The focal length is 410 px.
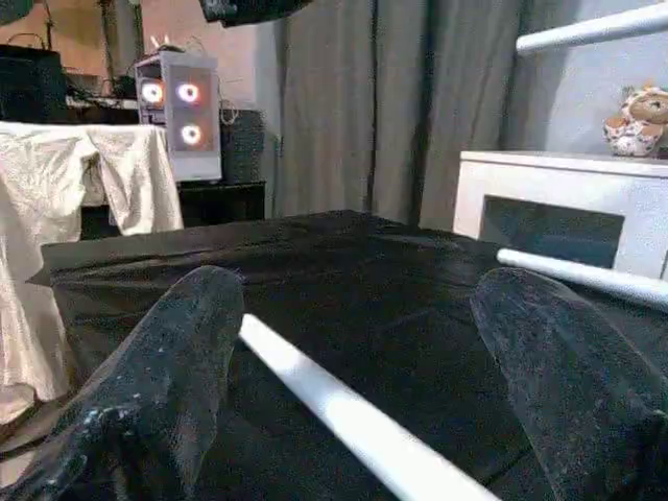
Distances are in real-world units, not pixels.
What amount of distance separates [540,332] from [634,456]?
0.03 meters

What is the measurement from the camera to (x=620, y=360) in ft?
0.24

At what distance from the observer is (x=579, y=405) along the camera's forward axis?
0.247 feet

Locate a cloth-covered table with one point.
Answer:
(64, 208)

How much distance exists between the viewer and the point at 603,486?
71 mm

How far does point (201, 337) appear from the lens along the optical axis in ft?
0.25

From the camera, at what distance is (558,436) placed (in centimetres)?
8.0

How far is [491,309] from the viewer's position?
0.329ft

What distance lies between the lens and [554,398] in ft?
0.27

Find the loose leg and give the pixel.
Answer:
(344, 402)

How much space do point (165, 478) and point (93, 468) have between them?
13 mm

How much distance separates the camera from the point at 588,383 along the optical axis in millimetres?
73

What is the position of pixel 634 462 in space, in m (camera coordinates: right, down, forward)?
(0.048, 0.033, 0.065)

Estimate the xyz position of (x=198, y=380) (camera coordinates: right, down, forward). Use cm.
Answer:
(-2.4, 2.3, 7.4)
